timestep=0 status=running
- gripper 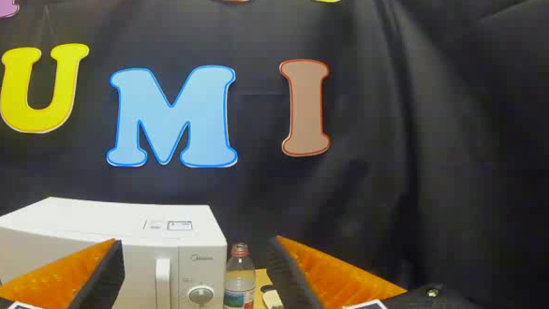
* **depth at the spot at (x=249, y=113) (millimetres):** 806
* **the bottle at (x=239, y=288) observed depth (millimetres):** 475
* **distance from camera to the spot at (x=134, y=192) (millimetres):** 739
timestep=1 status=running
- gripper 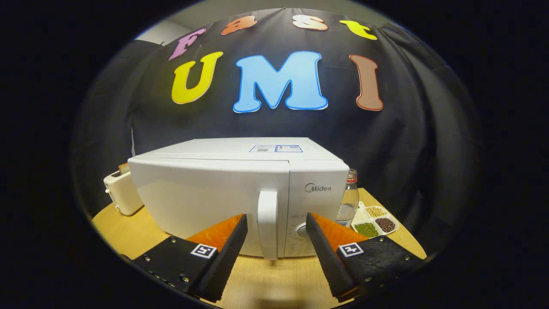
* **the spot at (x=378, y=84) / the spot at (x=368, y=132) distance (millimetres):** 254
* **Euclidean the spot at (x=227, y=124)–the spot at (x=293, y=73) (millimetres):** 340
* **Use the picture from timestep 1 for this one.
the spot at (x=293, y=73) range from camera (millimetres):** 425
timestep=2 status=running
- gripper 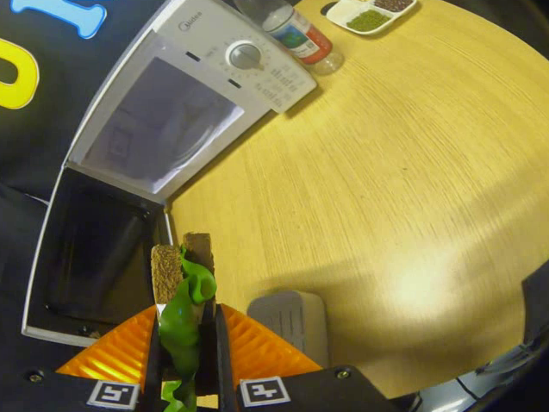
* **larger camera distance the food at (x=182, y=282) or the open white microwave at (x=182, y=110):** open white microwave
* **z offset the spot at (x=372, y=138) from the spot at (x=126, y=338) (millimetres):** 214
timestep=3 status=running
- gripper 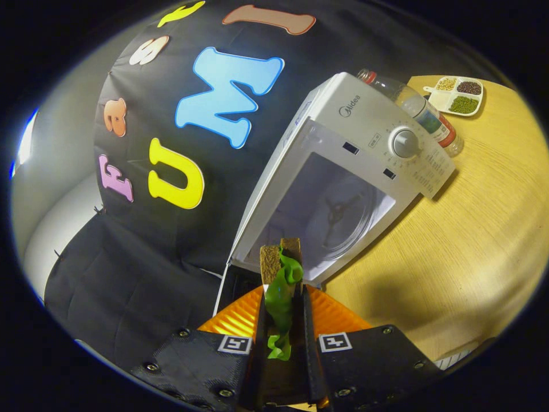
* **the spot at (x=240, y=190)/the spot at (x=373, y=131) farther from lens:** spot at (x=240, y=190)
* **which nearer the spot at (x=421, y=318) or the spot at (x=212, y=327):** spot at (x=212, y=327)
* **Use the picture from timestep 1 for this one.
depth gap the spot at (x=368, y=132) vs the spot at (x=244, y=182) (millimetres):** 313
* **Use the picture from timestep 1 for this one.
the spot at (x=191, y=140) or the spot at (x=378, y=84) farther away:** spot at (x=191, y=140)
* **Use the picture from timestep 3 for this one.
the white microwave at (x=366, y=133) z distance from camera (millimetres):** 169
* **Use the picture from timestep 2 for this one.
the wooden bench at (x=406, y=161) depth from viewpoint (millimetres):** 271
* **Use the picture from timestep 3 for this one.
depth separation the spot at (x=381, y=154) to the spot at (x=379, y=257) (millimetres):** 110
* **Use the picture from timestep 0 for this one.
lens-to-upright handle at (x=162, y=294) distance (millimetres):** 403
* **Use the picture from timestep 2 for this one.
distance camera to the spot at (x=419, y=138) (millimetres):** 265
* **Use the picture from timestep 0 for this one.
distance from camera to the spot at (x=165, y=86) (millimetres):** 761
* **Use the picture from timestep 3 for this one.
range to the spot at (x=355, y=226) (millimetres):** 311
